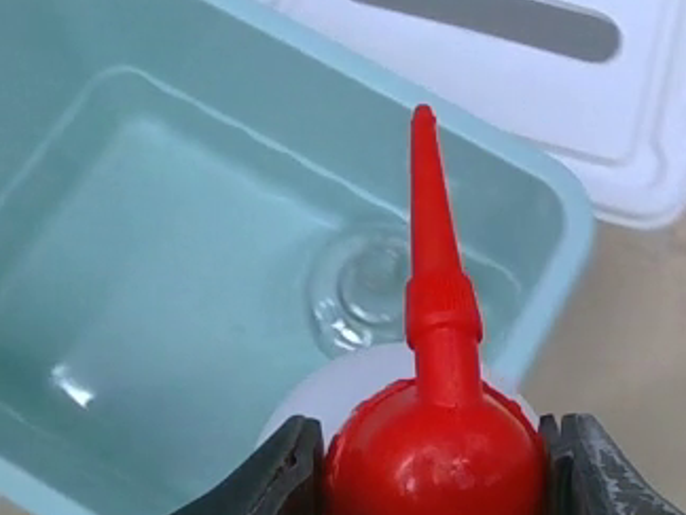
Nearer to camera: the spot at (26, 344), or the spot at (172, 26)?
The spot at (172, 26).

Which one is deeper in the image, the spot at (242, 280) or the spot at (606, 488)?
The spot at (242, 280).

Let me know the depth of the spot at (473, 378). Roughly is fine.
~124 mm.

I'm wondering how far the spot at (473, 378) is from the spot at (172, 26). Roughly is fine.
~349 mm.

